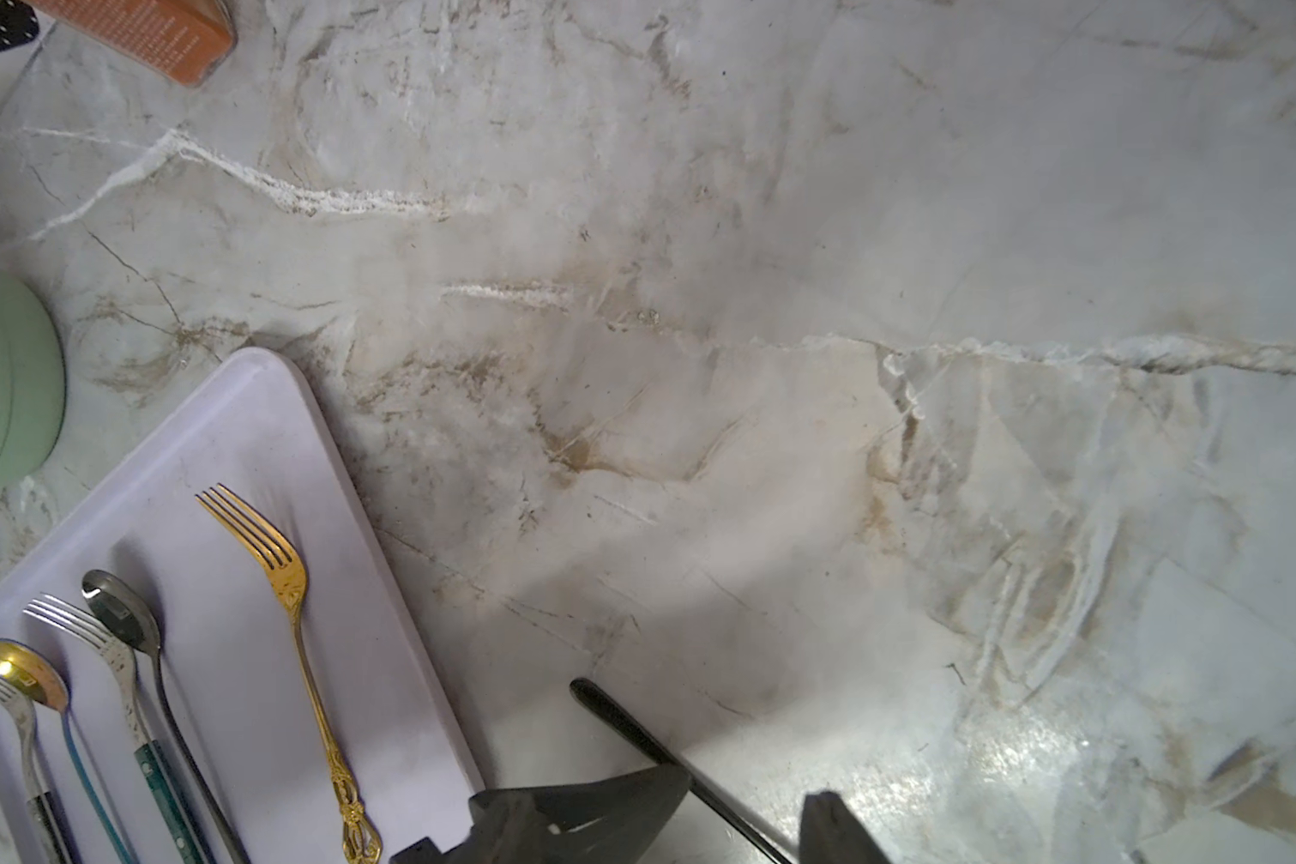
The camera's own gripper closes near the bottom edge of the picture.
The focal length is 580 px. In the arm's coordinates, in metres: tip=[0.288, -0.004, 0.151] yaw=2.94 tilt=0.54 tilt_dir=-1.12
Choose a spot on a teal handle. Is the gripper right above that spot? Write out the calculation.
Teal handle: pixel (177, 814)
Where the gripper would land: (796, 621)
Offset right in the picture: about -0.354 m
Offset up in the picture: about -0.137 m
Picture right, in the arm's axes = (cos(yaw), sin(yaw)) = (cos(2.94), sin(2.94)) = (-0.980, 0.200)
Picture up, in the arm's axes = (-sin(yaw), cos(yaw)) = (-0.200, -0.980)
Move = offset right * picture right + offset up * picture up = -0.354 * (-0.980, 0.200) + (-0.137) * (-0.200, -0.980) = (0.374, 0.063) m
New position = tip + move = (0.288, -0.004) + (0.374, 0.063) = (0.662, 0.059) m
Distance to move = sqrt(0.374^2 + 0.063^2) = 0.379 m
Lined up (within 0.02 m)? 0.379 >= 0.02, so no
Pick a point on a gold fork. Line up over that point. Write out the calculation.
Gold fork: pixel (239, 517)
Where the gripper would land: (796, 621)
Offset right in the picture: about -0.298 m
Offset up in the picture: about 0.028 m
Picture right, in the arm's axes = (cos(yaw), sin(yaw)) = (cos(2.94), sin(2.94)) = (-0.980, 0.200)
Picture up, in the arm's axes = (-sin(yaw), cos(yaw)) = (-0.200, -0.980)
Move = offset right * picture right + offset up * picture up = -0.298 * (-0.980, 0.200) + 0.028 * (-0.200, -0.980) = (0.286, -0.087) m
New position = tip + move = (0.288, -0.004) + (0.286, -0.087) = (0.574, -0.091) m
Distance to move = sqrt(0.286^2 + (-0.087)^2) = 0.299 m
Lined up to begin with (within 0.02 m)? 0.299 >= 0.02, so no
